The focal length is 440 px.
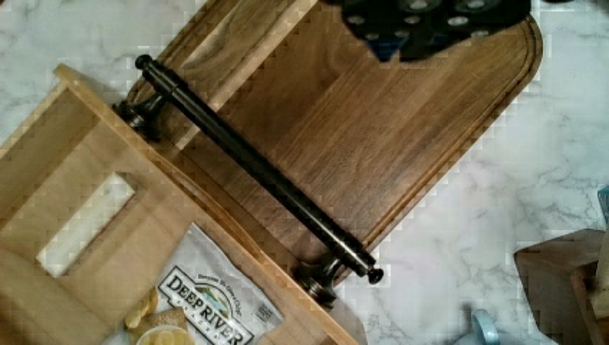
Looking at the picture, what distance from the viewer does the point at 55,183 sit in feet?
1.56

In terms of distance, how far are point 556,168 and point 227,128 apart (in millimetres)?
340

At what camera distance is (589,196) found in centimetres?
46.2

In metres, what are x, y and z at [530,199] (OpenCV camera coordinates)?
(0.230, 0.033, 0.466)

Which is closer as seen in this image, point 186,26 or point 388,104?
point 388,104

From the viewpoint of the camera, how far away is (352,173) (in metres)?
0.46

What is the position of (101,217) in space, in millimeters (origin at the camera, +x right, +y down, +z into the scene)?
(-207, 49, 438)

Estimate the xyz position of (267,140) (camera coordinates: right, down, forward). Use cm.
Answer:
(-4.7, -3.0, 47.5)

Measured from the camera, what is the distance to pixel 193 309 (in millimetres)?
427

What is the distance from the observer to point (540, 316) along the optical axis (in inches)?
17.32

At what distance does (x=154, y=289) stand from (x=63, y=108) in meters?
0.19

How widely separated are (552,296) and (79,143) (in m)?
0.49

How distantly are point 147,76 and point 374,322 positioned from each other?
0.34m

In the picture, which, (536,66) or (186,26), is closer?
(536,66)

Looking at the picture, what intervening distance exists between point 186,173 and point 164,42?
0.602ft

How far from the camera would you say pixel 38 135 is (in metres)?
0.41

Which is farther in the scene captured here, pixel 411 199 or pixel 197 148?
pixel 197 148

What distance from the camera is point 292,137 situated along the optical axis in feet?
1.55

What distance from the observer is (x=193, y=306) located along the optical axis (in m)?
0.43

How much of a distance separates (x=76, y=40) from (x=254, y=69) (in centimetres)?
21.5

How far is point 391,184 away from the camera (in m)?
0.46
